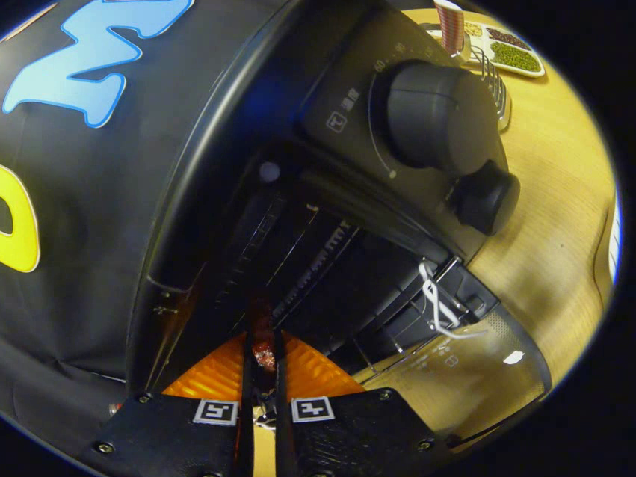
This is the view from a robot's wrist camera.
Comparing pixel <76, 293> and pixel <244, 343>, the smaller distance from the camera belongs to pixel <244, 343>.
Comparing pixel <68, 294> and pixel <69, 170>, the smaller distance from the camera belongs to pixel <69, 170>.
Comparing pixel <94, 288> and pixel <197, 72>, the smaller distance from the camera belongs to pixel <197, 72>.
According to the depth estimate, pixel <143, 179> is 29 centimeters from the camera.
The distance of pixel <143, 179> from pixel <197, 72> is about 22 centimeters.
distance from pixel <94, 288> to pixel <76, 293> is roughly 6 centimeters
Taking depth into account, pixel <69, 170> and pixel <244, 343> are 43 centimeters apart.
